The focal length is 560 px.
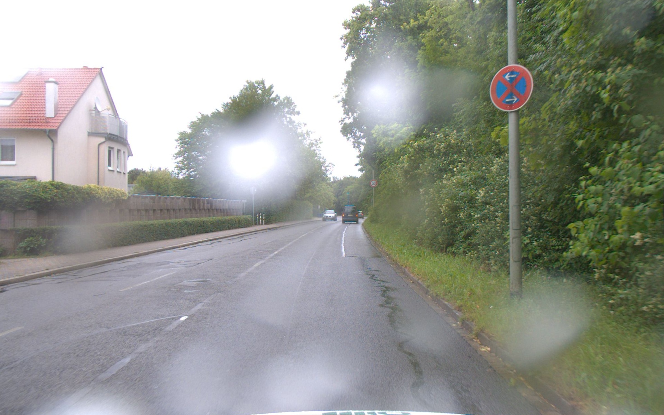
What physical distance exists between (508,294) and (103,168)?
31245 millimetres

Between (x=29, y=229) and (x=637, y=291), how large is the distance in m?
18.0

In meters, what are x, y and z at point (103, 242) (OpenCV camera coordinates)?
(-8.61, 1.35, 20.56)

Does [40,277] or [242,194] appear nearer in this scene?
[40,277]

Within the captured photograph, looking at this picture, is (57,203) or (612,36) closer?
(612,36)

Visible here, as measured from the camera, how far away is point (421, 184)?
17845 millimetres

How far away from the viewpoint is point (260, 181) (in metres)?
56.0

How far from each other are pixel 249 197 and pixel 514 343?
2028 inches

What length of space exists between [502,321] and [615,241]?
1493 millimetres

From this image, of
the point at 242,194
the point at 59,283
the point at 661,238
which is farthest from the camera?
the point at 242,194

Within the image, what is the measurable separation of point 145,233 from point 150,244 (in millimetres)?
1124

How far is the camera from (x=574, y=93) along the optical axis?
6568mm

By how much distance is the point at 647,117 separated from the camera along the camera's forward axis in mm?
5987

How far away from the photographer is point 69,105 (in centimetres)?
3159

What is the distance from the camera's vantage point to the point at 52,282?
11696 mm

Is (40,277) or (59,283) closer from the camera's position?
(59,283)

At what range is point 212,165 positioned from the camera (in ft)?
187

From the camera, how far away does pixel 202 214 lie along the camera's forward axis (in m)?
36.1

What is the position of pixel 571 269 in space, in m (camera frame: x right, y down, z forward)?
(3.76, 1.00, 8.94)

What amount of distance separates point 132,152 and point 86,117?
7.56 m

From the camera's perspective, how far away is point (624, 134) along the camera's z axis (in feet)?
22.5

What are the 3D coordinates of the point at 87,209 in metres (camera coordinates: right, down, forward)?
(-9.61, 0.19, 21.47)

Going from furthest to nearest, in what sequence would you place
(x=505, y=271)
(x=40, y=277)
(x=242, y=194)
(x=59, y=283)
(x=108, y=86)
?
(x=242, y=194) → (x=108, y=86) → (x=40, y=277) → (x=59, y=283) → (x=505, y=271)
